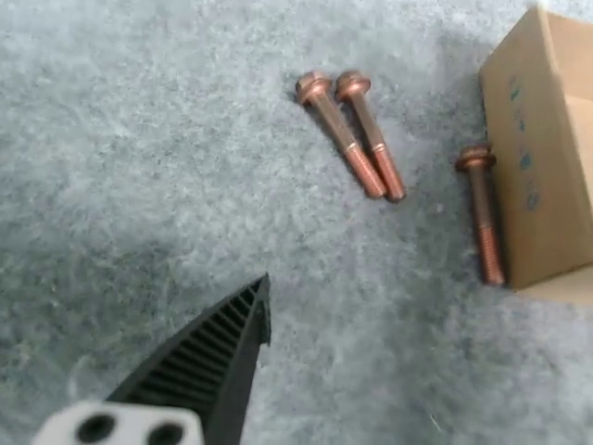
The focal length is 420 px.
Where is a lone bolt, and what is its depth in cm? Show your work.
Position in the image: (484, 211)
Edge pixels: (474, 146), (485, 281)
Apparent span = √((485 − 474)² + (281 − 146)²) = 135 px
Real span ≈ 7.4 cm
Depth = focal length × real span / apparent span = 420 × 7.4 / 135 = 23.0 cm
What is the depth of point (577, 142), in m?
0.191
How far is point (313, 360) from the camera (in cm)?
17.7
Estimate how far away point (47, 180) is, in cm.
18.7
